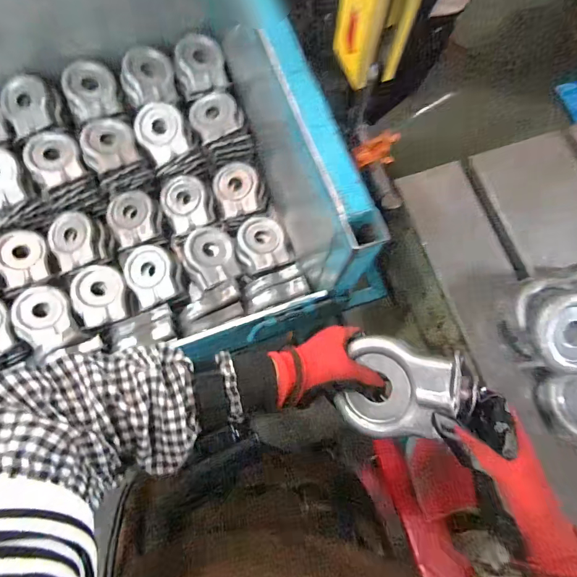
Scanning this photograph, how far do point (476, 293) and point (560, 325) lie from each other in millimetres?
109

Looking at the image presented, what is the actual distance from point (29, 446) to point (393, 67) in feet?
1.594

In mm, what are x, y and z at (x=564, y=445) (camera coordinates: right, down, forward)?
(353, 201, 471)

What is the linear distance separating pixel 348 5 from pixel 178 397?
0.433 m

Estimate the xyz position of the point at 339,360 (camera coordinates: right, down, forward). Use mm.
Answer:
(50, 71, 363)

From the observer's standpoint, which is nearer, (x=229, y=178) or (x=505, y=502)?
(x=505, y=502)

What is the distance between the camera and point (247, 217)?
2.527ft

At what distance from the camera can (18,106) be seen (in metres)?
0.730

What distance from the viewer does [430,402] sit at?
1.104 feet

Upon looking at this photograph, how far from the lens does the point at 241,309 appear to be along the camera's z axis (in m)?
0.691

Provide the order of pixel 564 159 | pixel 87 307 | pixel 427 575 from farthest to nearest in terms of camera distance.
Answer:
pixel 87 307 → pixel 564 159 → pixel 427 575

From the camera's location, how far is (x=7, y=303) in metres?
0.705

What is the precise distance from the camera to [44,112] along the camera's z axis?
2.359ft

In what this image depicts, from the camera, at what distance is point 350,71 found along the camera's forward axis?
17.12 inches

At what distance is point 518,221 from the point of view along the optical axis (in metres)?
0.552

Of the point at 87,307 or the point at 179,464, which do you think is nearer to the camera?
the point at 179,464

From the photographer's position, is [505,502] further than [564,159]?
No

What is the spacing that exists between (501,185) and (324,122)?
309 millimetres

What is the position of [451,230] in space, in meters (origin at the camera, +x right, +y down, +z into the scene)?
(0.238, -0.084, 0.544)

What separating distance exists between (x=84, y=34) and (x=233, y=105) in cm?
35.4

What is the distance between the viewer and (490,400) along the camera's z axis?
1.139ft

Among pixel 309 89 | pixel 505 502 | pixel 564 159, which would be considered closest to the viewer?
pixel 505 502

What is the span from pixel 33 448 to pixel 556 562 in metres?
0.361
